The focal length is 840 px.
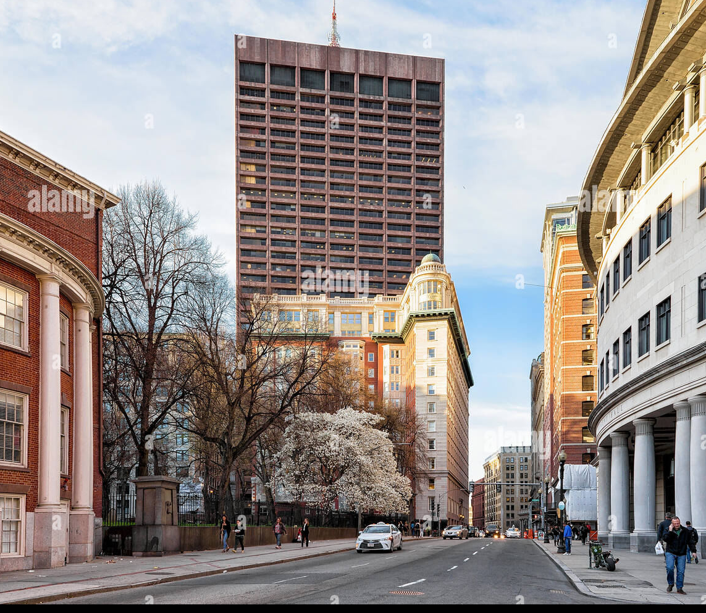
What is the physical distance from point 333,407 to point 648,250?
39.1 metres

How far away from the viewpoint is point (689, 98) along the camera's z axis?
33742 mm

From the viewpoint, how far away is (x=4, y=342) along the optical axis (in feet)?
83.9

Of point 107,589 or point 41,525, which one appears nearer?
point 107,589

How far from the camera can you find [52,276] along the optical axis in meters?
28.0

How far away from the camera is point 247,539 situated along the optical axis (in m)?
43.8

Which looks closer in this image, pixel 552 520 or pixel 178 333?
pixel 178 333

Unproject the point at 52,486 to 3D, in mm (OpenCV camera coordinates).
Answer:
(-9766, 5834, 27065)

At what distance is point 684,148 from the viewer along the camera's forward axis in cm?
3319

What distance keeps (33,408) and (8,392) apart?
1.55 metres

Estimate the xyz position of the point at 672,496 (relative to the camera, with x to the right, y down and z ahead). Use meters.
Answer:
(17.33, 10.28, 45.91)

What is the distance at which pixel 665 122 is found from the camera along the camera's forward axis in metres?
37.2

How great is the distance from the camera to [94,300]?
33.6 meters

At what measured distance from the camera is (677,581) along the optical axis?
18.1m

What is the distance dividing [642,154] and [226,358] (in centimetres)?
2386

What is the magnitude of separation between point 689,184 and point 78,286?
2323 cm

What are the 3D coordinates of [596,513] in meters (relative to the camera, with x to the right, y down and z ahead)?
(16.68, 14.20, 57.97)

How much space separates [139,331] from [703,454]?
2668 cm

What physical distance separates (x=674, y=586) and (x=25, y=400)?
1945cm

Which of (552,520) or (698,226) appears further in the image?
(552,520)
